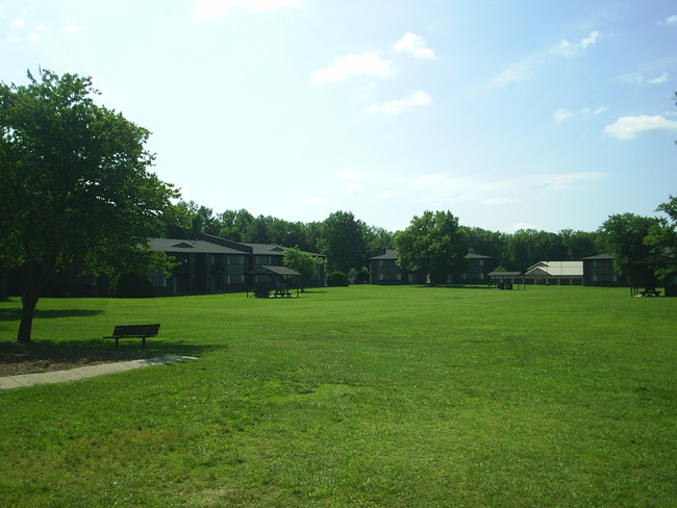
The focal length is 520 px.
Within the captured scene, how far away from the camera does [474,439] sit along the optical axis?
793 centimetres

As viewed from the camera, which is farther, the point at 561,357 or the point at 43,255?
the point at 43,255

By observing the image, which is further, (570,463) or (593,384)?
(593,384)

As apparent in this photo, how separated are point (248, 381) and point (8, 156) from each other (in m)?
13.0

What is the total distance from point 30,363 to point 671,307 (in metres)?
40.0

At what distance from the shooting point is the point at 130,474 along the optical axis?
6.64 m

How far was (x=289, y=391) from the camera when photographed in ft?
35.7

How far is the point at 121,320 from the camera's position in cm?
3038

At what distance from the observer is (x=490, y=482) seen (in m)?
6.39

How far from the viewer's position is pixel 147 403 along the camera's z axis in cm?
977

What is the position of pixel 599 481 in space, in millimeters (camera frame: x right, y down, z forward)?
(3214, 2803, 6426)

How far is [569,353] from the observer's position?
1623 centimetres

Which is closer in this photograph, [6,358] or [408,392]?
[408,392]

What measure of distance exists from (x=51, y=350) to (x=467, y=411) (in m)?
13.8

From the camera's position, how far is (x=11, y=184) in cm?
1820

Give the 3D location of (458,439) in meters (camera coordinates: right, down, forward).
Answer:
(1.83, 2.82, 7.93)

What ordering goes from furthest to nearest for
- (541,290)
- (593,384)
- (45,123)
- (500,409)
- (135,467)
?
(541,290) > (45,123) > (593,384) > (500,409) > (135,467)

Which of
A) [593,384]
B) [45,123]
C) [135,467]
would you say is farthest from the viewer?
[45,123]

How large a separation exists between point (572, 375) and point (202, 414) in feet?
29.2

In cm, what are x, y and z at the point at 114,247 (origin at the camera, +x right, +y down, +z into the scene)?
(-871, -26, 2025)

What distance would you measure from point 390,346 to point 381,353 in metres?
1.76

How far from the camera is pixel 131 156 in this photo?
20.1 meters

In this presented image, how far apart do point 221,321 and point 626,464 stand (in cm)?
2431
